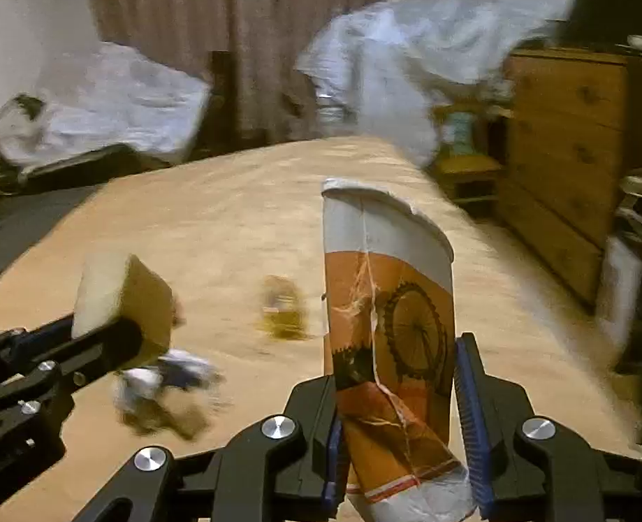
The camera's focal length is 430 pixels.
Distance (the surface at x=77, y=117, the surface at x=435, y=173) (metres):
1.87
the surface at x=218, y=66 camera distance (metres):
2.18
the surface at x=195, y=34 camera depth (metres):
2.31
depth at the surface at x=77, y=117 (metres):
1.87
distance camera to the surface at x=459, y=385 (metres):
0.10
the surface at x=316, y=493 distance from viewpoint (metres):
0.07
